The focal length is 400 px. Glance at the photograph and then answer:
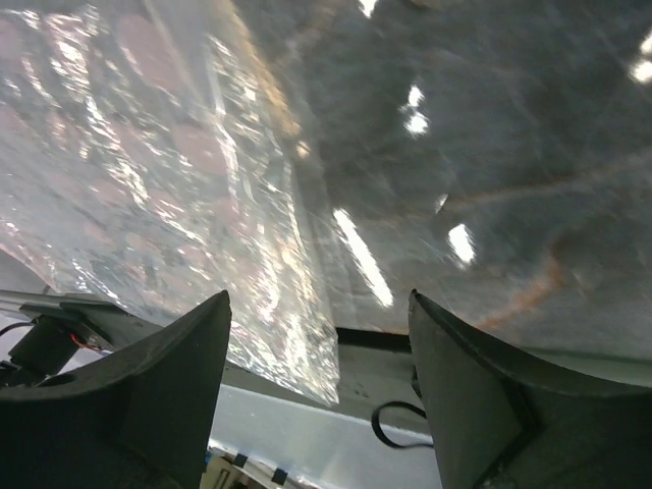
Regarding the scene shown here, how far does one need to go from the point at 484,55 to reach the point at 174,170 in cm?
13.7

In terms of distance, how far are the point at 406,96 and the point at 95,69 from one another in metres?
0.122

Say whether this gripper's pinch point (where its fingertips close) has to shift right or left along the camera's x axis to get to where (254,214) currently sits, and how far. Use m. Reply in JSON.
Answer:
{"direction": "left", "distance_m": 0.030}

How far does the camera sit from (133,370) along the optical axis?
0.078m

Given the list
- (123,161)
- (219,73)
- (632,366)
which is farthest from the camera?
(123,161)

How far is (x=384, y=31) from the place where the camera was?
10.1 cm

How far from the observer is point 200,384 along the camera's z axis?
107 mm

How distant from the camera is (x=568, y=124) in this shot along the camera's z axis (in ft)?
0.329

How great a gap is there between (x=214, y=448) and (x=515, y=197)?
3.162 feet

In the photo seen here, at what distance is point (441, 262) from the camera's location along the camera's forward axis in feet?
0.518

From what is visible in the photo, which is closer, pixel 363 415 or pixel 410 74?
pixel 410 74

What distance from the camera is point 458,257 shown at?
0.497 feet

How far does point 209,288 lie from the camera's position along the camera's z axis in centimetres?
26.6

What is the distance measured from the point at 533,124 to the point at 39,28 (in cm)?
17.5

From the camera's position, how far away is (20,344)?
485 mm

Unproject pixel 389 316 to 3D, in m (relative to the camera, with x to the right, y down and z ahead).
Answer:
(0.033, 0.036, 0.203)

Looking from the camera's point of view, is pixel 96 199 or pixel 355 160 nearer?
pixel 355 160

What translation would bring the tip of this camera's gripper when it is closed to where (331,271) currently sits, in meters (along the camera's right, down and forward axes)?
(0.005, -0.008, 0.044)

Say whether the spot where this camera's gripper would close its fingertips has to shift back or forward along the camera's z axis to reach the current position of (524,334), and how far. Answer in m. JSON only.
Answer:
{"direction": "forward", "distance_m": 0.022}

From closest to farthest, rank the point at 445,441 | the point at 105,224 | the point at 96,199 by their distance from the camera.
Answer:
the point at 445,441 → the point at 96,199 → the point at 105,224

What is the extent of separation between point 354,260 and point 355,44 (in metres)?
0.095

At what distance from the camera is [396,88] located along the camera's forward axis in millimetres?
112

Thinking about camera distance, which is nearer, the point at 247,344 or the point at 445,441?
the point at 445,441

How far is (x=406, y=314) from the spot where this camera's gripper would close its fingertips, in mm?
65

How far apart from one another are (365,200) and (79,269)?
0.308 m

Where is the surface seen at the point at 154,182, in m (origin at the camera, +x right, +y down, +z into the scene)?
(-0.084, -0.031, 0.196)

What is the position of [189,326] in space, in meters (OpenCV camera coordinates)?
(-0.036, 0.022, 0.107)
